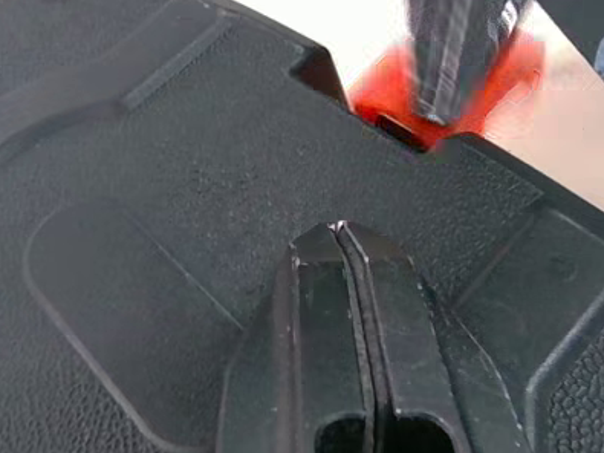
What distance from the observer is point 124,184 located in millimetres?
117

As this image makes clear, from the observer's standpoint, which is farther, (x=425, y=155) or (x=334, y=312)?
(x=425, y=155)

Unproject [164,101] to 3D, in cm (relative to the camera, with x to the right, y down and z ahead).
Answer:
(-2.9, -2.7, 12.7)

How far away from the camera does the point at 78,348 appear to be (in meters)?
0.099

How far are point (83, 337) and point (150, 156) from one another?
3.9 centimetres

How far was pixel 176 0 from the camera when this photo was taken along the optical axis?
14.6 centimetres

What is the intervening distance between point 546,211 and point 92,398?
80 millimetres

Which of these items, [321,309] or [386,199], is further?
[386,199]

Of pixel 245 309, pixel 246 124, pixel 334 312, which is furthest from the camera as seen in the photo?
pixel 246 124

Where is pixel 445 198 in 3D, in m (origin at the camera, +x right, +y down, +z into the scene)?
(0.025, -0.005, 0.105)

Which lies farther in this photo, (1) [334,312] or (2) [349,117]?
(2) [349,117]

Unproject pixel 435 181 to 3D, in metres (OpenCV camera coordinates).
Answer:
(0.023, -0.008, 0.107)

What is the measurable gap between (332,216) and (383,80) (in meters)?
0.040

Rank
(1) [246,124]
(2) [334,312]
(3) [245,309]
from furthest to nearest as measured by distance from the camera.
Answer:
(1) [246,124]
(3) [245,309]
(2) [334,312]

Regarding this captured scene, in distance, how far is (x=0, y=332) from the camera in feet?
0.340

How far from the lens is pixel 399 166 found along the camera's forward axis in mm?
110

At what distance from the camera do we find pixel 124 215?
0.370 ft

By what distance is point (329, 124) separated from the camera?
0.384ft

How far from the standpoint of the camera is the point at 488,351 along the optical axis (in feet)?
0.290

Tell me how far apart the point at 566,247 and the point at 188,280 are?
6.2cm

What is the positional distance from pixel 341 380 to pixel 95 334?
0.176ft

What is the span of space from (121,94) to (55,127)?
0.016 meters

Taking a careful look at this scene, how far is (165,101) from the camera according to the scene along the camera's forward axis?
127 mm
